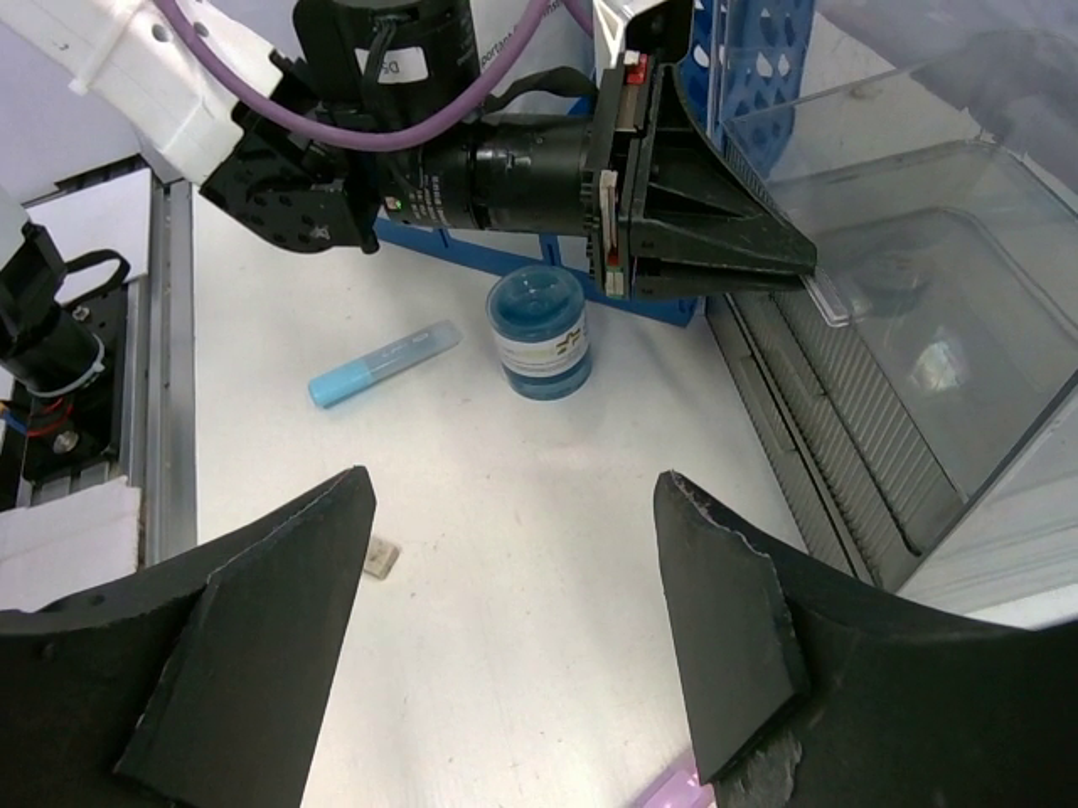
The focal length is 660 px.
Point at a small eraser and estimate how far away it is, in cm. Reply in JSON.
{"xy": [383, 554], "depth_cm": 40.6}
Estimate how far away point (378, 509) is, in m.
0.438
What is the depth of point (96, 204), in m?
0.703
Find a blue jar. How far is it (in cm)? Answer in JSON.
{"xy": [536, 315], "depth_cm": 41.8}
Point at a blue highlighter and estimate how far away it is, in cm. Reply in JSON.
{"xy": [401, 354], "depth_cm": 49.6}
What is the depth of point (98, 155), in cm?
71.8
